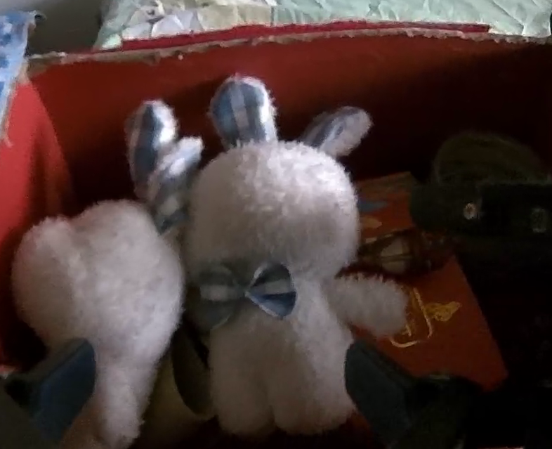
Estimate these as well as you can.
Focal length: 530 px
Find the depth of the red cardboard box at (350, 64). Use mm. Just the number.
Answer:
251
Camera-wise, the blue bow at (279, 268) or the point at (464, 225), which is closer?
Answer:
point at (464, 225)
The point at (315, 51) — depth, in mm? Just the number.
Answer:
243
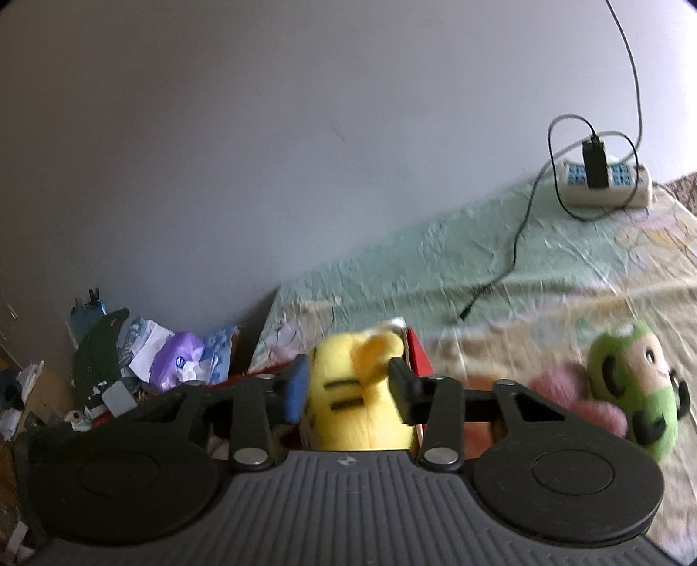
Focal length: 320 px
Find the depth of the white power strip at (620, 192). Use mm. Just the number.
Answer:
347
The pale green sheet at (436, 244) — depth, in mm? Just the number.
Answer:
539
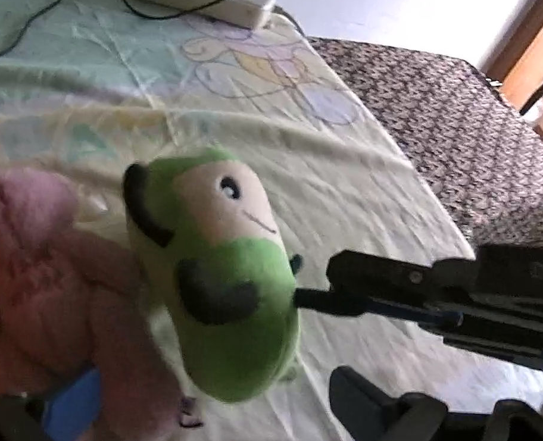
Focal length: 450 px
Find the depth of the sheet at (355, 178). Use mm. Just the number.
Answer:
361
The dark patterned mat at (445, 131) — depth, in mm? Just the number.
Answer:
758
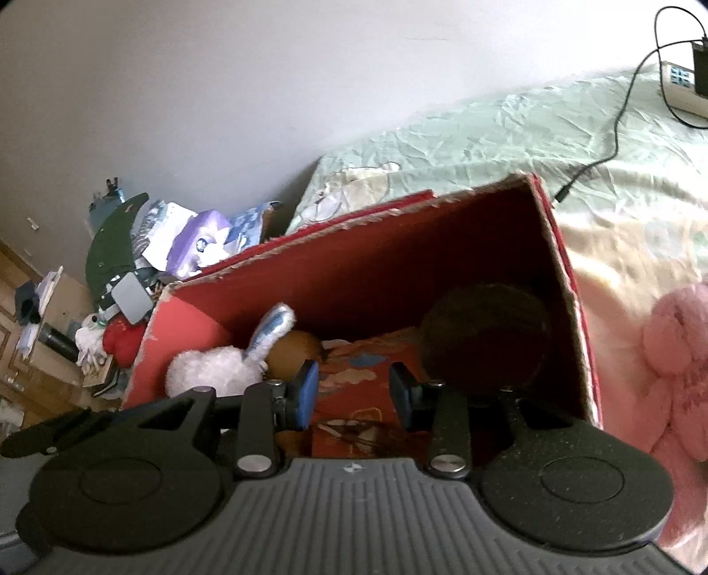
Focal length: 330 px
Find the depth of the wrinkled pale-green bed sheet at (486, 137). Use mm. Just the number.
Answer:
374
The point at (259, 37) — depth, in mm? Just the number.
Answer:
401
